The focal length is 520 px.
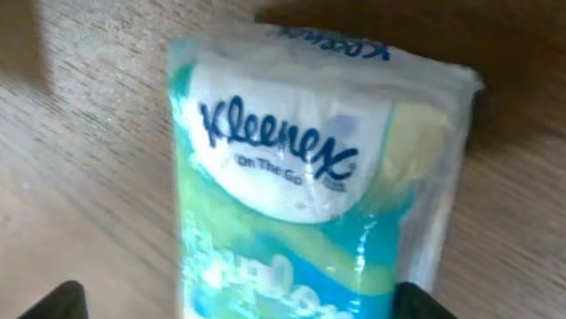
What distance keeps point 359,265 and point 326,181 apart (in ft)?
0.05

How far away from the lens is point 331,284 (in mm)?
91

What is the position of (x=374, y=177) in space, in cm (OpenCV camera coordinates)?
(1.4, 0.3, 8.1)

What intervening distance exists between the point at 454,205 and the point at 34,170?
0.15 m

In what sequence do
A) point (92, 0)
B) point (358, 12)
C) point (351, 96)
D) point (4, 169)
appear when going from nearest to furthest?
point (351, 96) → point (358, 12) → point (92, 0) → point (4, 169)

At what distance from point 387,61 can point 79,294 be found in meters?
0.07

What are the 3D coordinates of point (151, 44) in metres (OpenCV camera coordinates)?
(-0.034, -0.030, 0.131)

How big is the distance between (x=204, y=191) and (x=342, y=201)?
0.089 feet

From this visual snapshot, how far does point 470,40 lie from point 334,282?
0.159 ft

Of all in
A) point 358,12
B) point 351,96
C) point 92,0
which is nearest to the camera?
point 351,96

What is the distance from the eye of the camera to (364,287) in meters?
0.09

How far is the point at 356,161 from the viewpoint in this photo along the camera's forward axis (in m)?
0.08

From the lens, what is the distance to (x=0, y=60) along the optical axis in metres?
0.17

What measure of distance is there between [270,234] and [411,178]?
0.086ft

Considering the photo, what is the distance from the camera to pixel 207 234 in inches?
3.97

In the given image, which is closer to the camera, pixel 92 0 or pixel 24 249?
pixel 92 0

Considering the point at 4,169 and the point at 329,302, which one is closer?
the point at 329,302

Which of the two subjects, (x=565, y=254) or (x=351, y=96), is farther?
(x=565, y=254)

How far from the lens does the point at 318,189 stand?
84mm

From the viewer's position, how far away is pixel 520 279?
0.364ft

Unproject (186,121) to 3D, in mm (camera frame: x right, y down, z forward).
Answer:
(-17, -7, 93)

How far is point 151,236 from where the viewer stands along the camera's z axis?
168 millimetres

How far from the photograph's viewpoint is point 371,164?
80 millimetres
